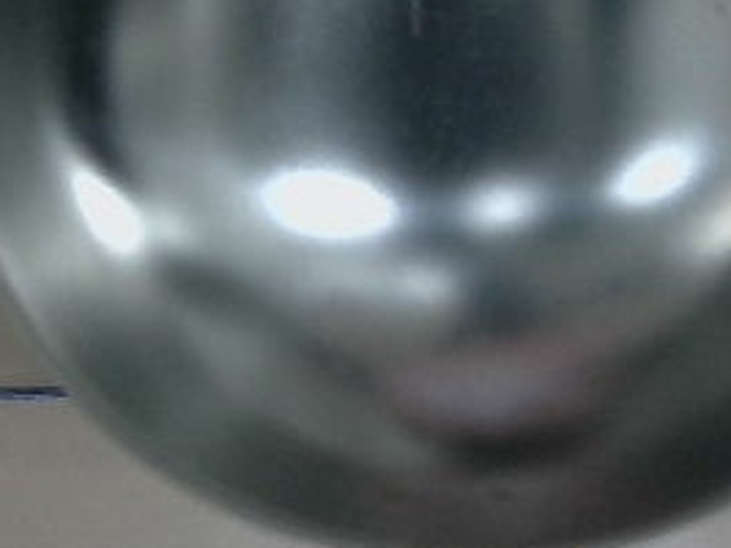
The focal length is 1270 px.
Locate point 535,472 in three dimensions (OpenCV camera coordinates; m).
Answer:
(0.013, 0.015, 0.096)

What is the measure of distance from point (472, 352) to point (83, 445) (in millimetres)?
403

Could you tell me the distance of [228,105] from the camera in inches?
3.51

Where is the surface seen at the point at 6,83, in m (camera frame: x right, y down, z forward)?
(-0.028, -0.015, 0.097)

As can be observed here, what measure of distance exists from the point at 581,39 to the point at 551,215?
0.013 m

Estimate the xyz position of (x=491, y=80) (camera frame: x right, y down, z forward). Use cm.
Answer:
(0.9, -1.4, 8.9)

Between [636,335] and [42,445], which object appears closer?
[636,335]

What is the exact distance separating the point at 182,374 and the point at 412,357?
0.018 m

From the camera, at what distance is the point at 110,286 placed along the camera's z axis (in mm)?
96

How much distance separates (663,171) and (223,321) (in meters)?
0.035

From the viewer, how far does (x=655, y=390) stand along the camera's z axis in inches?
3.83

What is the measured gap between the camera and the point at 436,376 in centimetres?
9.4

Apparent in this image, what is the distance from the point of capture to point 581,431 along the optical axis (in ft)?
0.315

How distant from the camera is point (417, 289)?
94 mm

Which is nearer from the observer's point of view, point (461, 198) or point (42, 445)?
point (461, 198)

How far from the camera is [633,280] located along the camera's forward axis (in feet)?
0.316

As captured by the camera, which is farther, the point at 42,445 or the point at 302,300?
the point at 42,445

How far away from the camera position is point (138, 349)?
0.098 meters

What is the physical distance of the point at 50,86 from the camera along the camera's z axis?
9.4 centimetres

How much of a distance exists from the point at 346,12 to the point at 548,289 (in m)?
0.026
